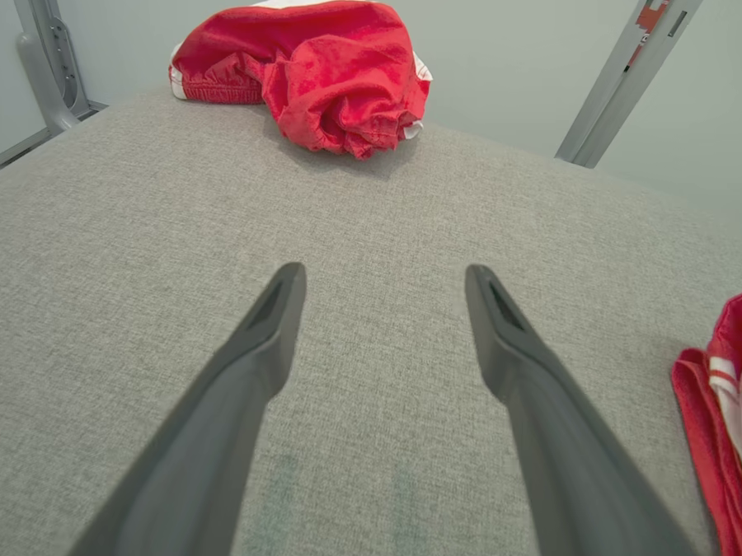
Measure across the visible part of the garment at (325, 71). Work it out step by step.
Actual span: about 20.9 cm
Opposite edges: (185, 39), (427, 95)
Apparent span = sqrt((427 - 185)^2 + (95 - 39)^2) = 248 px
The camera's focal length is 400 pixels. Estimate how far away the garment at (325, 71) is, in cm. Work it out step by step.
Depth = focal length * actual span / apparent span = 400 * 20.9 / 248 = 33.7 cm
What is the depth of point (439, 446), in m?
0.18
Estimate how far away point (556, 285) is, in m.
0.26
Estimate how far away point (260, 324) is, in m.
0.09
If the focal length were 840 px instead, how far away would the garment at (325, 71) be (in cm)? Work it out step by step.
Depth = focal length * actual span / apparent span = 840 * 20.9 / 248 = 70.8 cm
